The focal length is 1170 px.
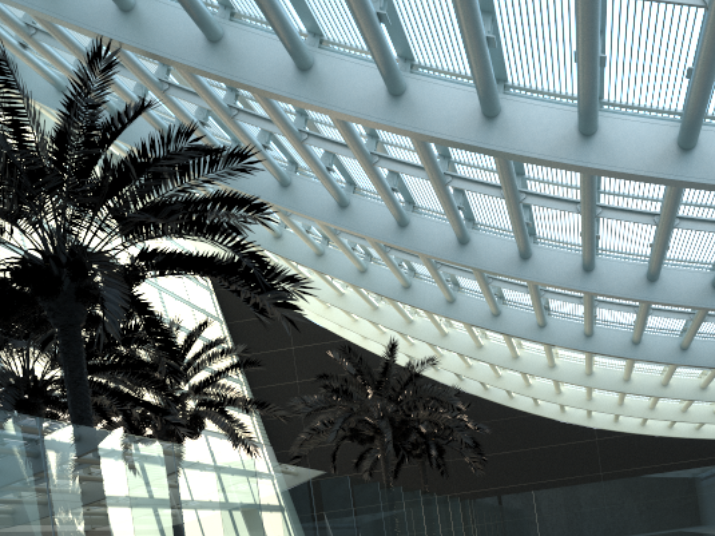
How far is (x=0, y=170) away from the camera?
42.0 feet

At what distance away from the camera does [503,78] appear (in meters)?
11.9

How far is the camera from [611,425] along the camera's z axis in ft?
133

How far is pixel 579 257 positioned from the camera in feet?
57.4

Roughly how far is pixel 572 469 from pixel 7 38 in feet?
92.3

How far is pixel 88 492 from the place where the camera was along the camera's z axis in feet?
31.6

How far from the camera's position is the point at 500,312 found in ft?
77.5

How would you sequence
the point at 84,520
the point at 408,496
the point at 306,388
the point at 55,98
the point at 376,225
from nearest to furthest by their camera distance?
the point at 84,520
the point at 376,225
the point at 55,98
the point at 408,496
the point at 306,388

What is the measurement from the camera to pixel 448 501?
33.3 metres

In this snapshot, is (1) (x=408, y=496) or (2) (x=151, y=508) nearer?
(2) (x=151, y=508)

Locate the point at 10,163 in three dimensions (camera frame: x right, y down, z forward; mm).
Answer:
(-3470, -972, 12718)

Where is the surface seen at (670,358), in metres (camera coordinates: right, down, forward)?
(6.17, 1.71, 22.82)

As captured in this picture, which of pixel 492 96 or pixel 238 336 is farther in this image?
pixel 238 336

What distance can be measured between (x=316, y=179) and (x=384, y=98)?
7.26m

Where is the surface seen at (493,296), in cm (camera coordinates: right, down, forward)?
(253, 50, 2202)

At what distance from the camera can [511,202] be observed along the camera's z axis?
48.2ft

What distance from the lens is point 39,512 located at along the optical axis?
8.71 meters

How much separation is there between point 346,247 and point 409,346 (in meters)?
14.2

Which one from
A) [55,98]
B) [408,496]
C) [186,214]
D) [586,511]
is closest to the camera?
[186,214]

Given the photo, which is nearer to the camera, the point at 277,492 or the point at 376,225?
the point at 277,492

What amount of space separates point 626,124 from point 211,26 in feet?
13.4

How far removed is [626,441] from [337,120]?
29.8 metres

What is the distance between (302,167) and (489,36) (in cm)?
852
